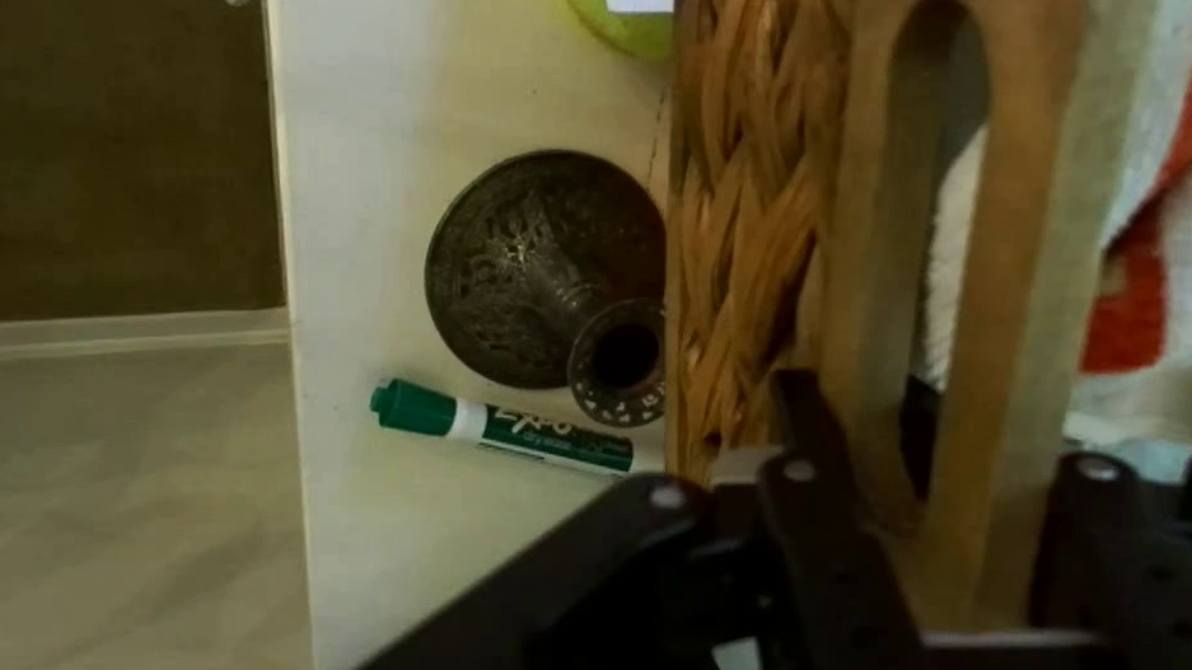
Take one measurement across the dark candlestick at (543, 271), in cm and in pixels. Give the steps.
Real size ≈ 9.2 cm
Edge pixels: (541, 389), (546, 150)
Size in pixels = sqrt((546 - 541)^2 + (389 - 150)^2) = 239 px
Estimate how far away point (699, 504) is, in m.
0.121
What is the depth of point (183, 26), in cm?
119.8
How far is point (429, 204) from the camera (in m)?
0.324
